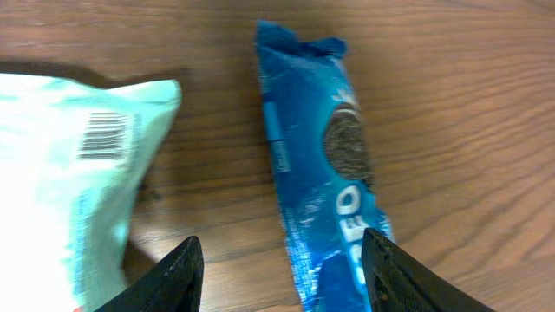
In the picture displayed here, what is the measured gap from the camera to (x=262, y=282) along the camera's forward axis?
14.5 cm

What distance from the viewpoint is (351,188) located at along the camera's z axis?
13.0cm

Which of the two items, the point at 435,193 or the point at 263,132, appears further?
the point at 435,193

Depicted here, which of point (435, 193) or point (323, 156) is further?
point (435, 193)

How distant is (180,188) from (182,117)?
34 millimetres

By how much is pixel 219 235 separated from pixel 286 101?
0.073 meters

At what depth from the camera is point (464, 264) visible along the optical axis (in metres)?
0.190

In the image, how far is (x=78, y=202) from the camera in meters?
0.094

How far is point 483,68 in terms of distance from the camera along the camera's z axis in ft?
0.652

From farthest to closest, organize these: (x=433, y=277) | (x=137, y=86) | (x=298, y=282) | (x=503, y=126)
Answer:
(x=503, y=126) → (x=298, y=282) → (x=137, y=86) → (x=433, y=277)

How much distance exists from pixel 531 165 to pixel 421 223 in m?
0.115

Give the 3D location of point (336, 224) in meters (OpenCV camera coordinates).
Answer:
(0.028, 0.032, 0.130)

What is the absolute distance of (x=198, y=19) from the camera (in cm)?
13.8

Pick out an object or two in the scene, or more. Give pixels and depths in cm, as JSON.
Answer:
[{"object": "blue cookie packet", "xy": [316, 165], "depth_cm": 12.7}, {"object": "mint-green packet", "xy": [78, 173], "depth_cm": 9.6}]

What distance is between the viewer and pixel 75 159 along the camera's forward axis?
0.096m

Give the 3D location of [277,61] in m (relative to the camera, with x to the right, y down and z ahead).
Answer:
(0.001, -0.042, 0.125)

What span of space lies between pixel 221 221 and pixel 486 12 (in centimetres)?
23.2

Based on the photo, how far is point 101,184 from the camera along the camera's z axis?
9.8 centimetres
